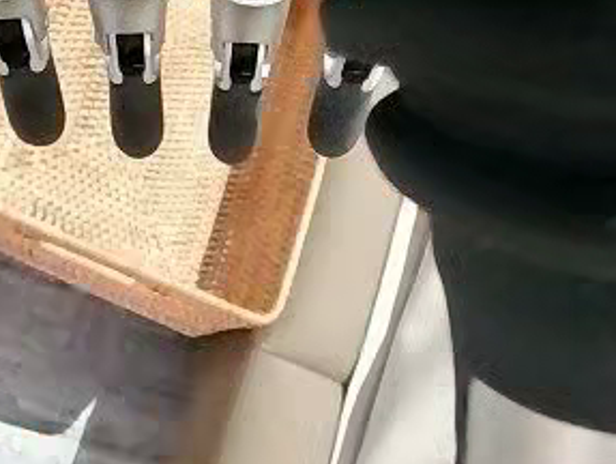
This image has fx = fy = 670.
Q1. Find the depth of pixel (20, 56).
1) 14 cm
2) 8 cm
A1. 1)

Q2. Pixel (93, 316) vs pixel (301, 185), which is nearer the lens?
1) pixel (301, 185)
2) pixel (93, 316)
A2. 1)

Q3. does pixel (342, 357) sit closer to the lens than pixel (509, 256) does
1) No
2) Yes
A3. 1)

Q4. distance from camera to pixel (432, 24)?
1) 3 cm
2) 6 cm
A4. 2)

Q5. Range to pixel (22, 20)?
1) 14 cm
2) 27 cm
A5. 1)

